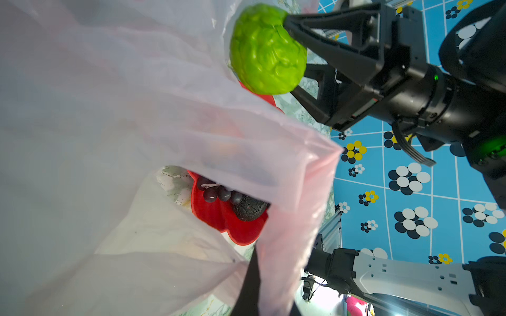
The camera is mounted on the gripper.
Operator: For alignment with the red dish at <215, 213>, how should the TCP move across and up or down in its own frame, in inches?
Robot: left: 2.7 inches, then down: 4.3 inches
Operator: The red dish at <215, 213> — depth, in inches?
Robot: 10.2 inches
